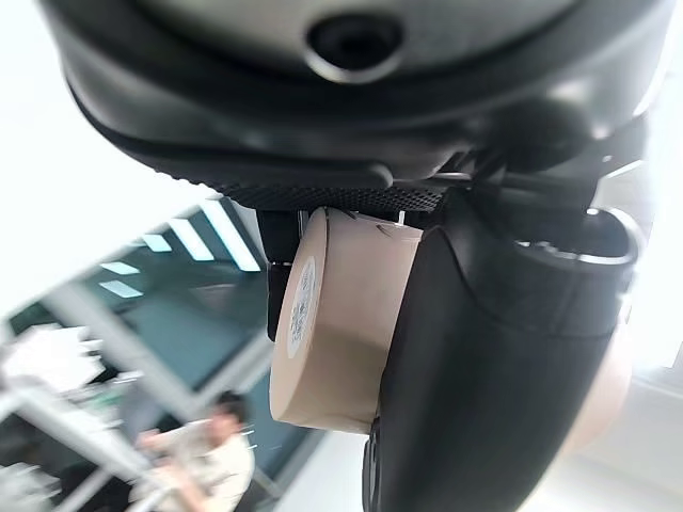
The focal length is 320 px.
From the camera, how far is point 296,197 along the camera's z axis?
9.8 cm

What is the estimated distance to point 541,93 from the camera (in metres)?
0.044

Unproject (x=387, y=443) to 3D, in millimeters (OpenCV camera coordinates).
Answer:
(8, 41, 76)

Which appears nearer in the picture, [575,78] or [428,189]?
[575,78]

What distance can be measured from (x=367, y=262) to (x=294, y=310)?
0.033 meters

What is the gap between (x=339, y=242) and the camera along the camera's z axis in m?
0.087

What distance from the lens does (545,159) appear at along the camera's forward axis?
2.04 inches

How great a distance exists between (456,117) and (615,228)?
0.036m

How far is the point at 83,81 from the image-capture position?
0.156ft

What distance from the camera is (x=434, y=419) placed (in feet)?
0.208

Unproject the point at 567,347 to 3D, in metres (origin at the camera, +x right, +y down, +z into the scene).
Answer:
(0.035, 0.013, 0.053)

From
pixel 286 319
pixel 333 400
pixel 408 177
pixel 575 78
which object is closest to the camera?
pixel 575 78

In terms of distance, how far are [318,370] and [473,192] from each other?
0.055 m

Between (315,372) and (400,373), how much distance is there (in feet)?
0.074

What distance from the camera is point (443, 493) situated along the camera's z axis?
6.8 centimetres

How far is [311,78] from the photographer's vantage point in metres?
0.046

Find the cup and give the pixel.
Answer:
[336, 321]
